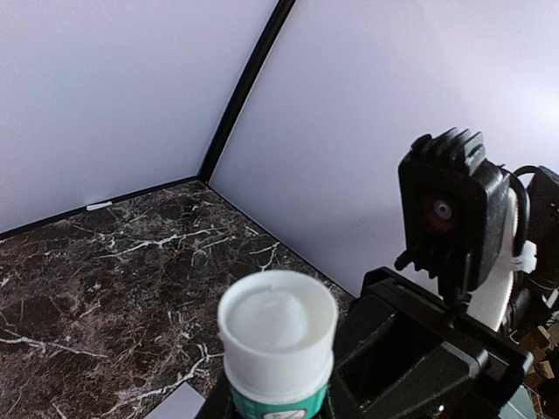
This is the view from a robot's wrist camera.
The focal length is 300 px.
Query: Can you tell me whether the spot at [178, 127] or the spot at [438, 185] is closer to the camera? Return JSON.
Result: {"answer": "spot at [438, 185]"}
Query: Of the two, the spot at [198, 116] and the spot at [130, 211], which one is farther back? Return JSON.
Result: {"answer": "spot at [198, 116]"}
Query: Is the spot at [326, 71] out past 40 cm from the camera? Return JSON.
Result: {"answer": true}
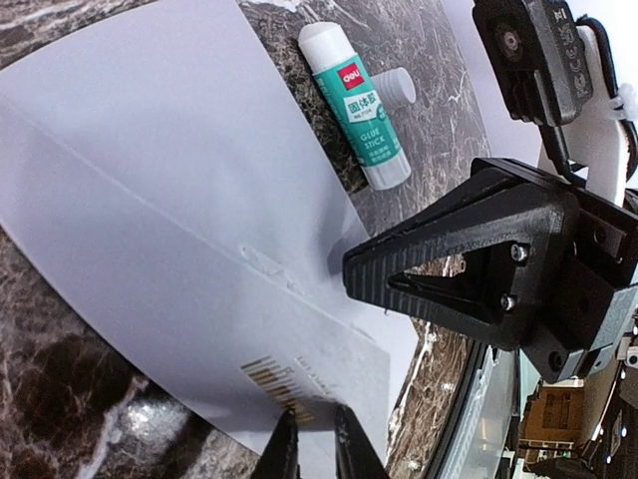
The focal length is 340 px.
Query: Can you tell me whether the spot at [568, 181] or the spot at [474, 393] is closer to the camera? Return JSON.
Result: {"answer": "spot at [568, 181]"}
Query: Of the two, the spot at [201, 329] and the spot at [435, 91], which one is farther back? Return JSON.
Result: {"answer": "spot at [435, 91]"}
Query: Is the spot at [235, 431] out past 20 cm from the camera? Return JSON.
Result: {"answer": false}
